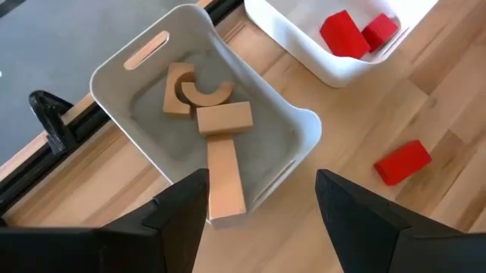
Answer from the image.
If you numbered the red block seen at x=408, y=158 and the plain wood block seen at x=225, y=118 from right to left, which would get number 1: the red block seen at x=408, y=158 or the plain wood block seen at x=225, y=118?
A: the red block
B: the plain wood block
A: the red block
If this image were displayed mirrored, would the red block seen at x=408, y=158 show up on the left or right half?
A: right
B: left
B: left
